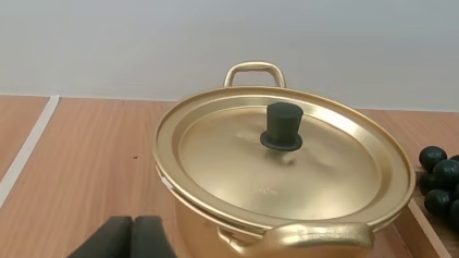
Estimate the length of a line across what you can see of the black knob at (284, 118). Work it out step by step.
Real size: about 3.2 cm
Opposite edges: (279, 150), (288, 102)
Apparent size = sqrt((288 - 279)^2 + (150 - 102)^2) = 49 px
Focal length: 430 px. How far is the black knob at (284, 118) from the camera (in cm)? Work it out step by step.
Depth = focal length * real size / apparent size = 430 * 3.2 / 49 = 28.1 cm
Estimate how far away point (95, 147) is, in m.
0.414
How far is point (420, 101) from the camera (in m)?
0.496
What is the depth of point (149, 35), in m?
0.461
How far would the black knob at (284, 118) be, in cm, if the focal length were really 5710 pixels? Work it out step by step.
Depth = focal length * real size / apparent size = 5710 * 3.2 / 49 = 372.9 cm
